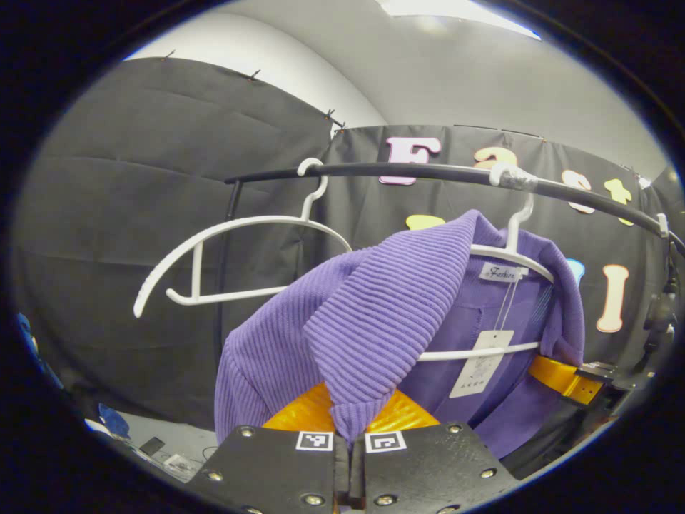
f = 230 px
Depth-wise, of the spot at x=190, y=235 and the spot at x=261, y=365, the nearer is the spot at x=261, y=365.
Depth-wise, of the spot at x=370, y=209 and the spot at x=203, y=344, the nearer is the spot at x=203, y=344.
Depth-wise, of the spot at x=283, y=160 and the spot at x=163, y=237, the nearer is the spot at x=163, y=237.
From the lens, the spot at x=406, y=135 is about 1024 mm away.
Between the spot at x=283, y=160 and the spot at x=190, y=235, the distance is 639 mm.
